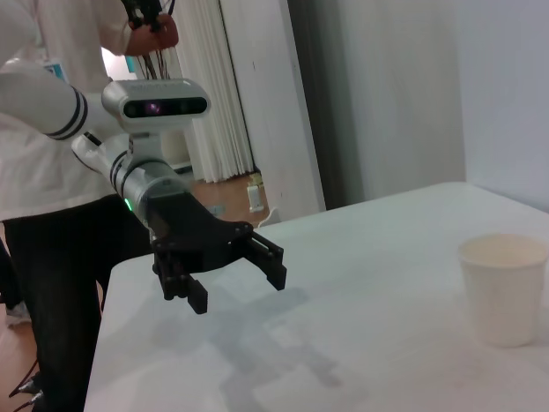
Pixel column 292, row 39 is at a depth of 82.4 in.
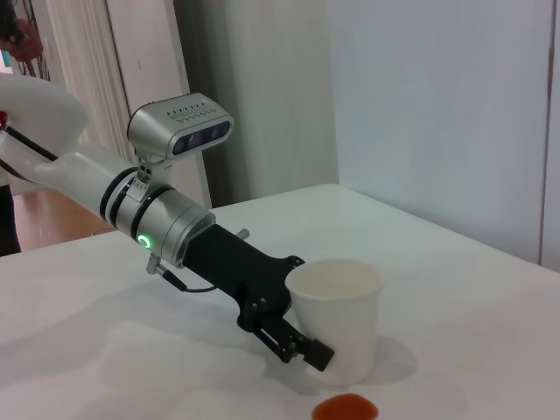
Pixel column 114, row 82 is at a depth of 164.9 in.
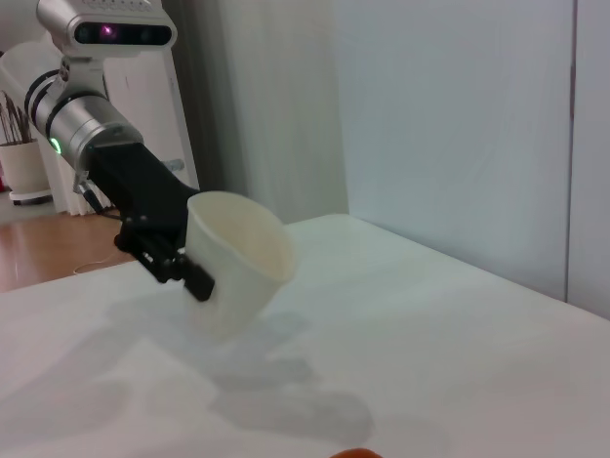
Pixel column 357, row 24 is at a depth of 33.5 in.
